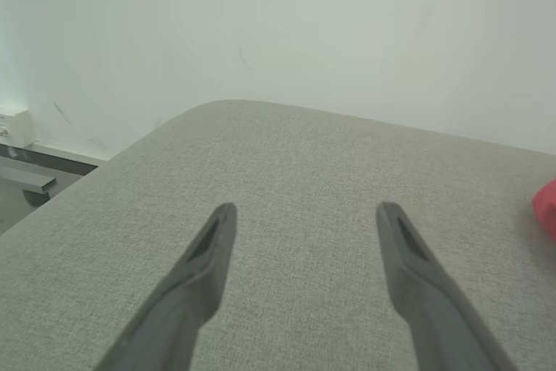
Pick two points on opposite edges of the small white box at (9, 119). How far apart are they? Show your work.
True span: about 10.3 cm
Edge pixels: (5, 103), (17, 146)
Apparent span = sqrt((17 - 5)^2 + (146 - 103)^2) = 45 px
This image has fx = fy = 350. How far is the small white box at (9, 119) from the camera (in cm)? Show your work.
Depth = focal length * true span / apparent span = 350 * 10.3 / 45 = 80.1 cm
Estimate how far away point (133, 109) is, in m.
0.76
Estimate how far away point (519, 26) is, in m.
0.55
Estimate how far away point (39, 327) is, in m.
0.21
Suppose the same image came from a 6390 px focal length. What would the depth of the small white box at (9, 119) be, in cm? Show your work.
Depth = focal length * true span / apparent span = 6390 * 10.3 / 45 = 1462.6 cm
